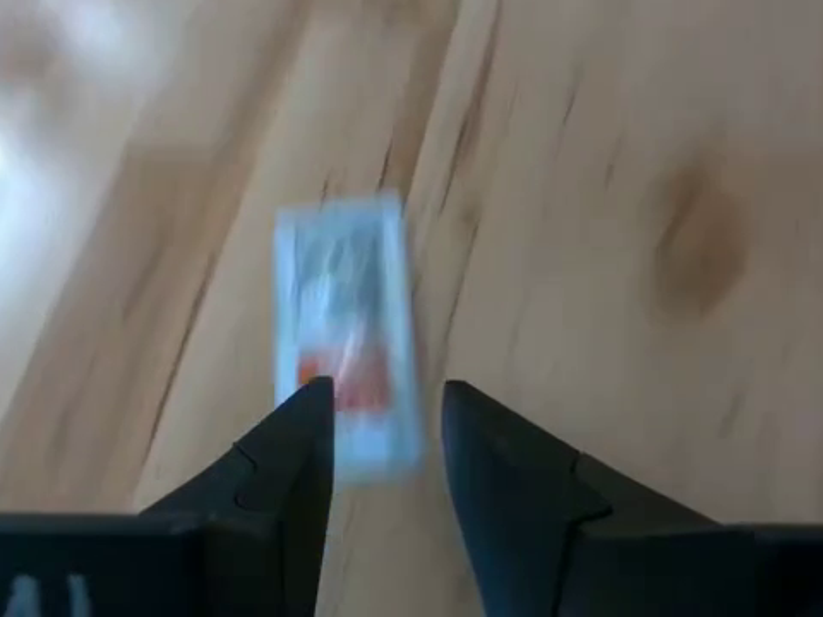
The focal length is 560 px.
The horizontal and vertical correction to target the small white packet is 1.1 cm left and 0.6 cm up.
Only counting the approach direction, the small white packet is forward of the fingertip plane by 2.1 cm.
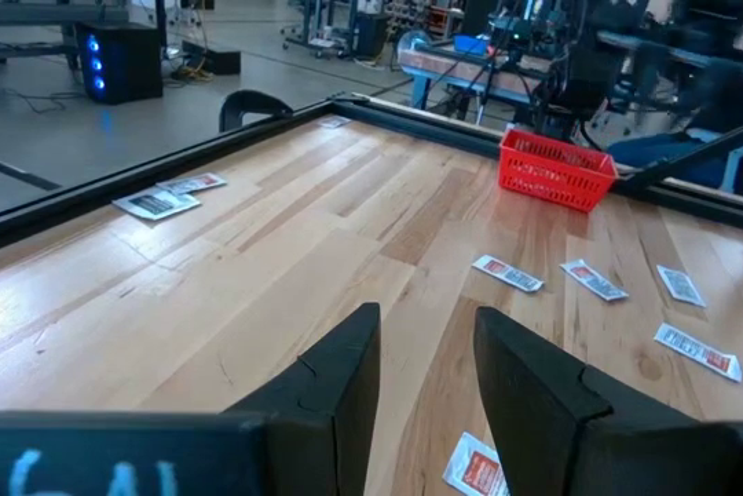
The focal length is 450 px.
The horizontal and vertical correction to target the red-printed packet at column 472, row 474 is 3.1 cm right and 13.8 cm down.
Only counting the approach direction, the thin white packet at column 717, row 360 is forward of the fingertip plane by 21.6 cm.
